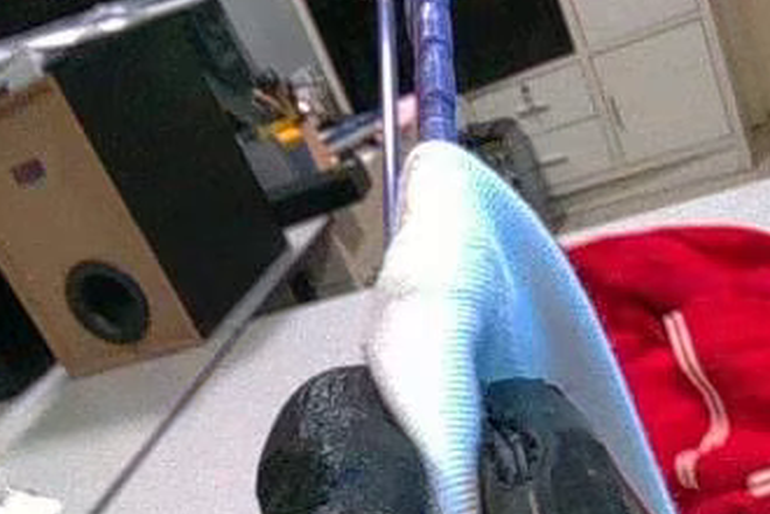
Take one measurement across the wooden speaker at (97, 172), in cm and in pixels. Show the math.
True size: about 32.4 cm
Edge pixels: (51, 68), (176, 347)
Apparent size = sqrt((176 - 51)^2 + (347 - 68)^2) = 306 px
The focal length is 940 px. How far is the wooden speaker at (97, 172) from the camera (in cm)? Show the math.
Distance from the camera = focal length * true size / apparent size = 940 * 32.4 / 306 = 99.5 cm
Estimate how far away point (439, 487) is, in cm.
7.4
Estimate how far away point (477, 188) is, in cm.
9.4
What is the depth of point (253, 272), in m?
1.159
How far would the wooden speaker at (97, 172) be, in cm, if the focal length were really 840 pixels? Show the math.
Distance from the camera = focal length * true size / apparent size = 840 * 32.4 / 306 = 88.9 cm
